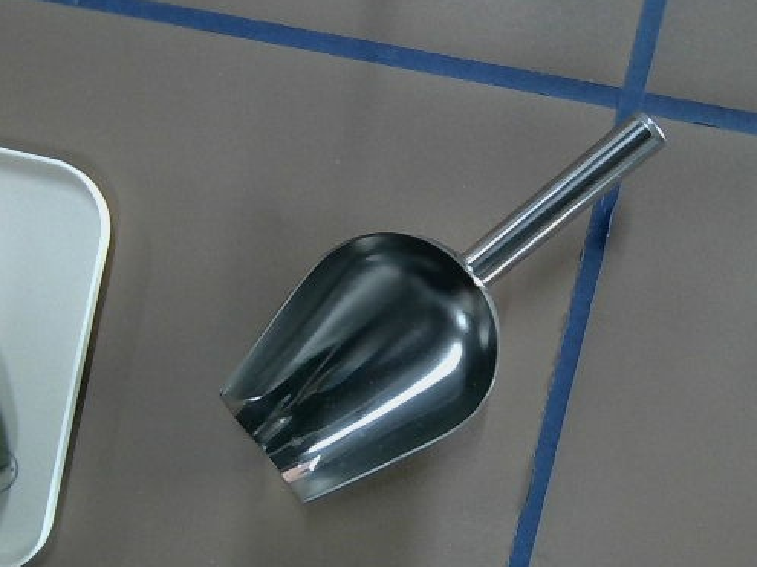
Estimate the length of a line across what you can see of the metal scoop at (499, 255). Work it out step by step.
Real size: about 23.6 cm
Edge pixels: (260, 445), (659, 129)
Size in the image = sqrt((659 - 260)^2 + (445 - 129)^2) = 509 px
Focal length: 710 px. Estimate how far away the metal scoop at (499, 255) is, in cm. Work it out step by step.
Distance from the camera = focal length * real size / size in the image = 710 * 23.6 / 509 = 32.9 cm
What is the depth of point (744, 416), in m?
0.34
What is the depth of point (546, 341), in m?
0.35
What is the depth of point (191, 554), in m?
0.38
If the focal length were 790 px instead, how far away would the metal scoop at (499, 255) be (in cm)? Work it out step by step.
Distance from the camera = focal length * real size / size in the image = 790 * 23.6 / 509 = 36.6 cm
